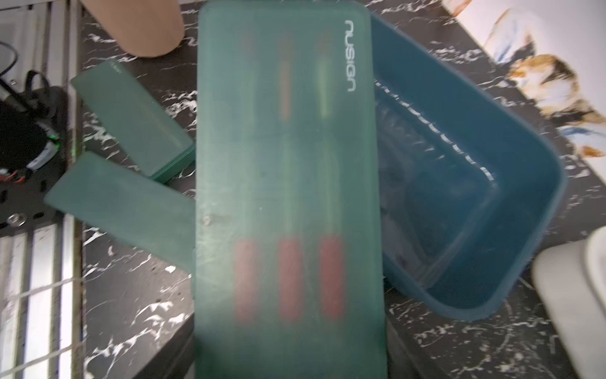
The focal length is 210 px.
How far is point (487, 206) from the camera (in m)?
0.278
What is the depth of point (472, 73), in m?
0.387
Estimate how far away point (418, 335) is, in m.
0.081
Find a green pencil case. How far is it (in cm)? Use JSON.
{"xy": [288, 196], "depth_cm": 7.9}
